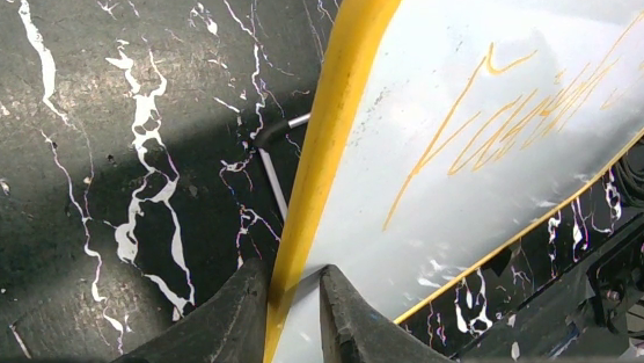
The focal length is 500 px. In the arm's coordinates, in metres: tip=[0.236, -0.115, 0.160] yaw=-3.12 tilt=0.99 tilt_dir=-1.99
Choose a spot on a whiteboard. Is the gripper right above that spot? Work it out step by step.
Whiteboard: at (551, 28)
Where the gripper would land: (291, 267)
Gap right in the image ≈ 0.042 m
Gap up in the image ≈ 0.062 m
Image right, in the arm's axes = (cos(yaw), sin(yaw)) = (cos(-3.12), sin(-3.12)) = (-1.000, -0.022)
Image up, in the arm's axes = (-sin(yaw), cos(yaw)) = (0.022, -1.000)
Move = gap right × image right + gap up × image up = 0.042 × (-1.000, -0.022) + 0.062 × (0.022, -1.000) = (-0.041, -0.063) m
Target = tip + move = (0.236, -0.115) + (-0.041, -0.063) = (0.195, -0.178) m
Distance to move = √((-0.041)² + (-0.063)²) = 0.075 m
Lined up (within 0.02 m)? 0.075 ≥ 0.02, so no
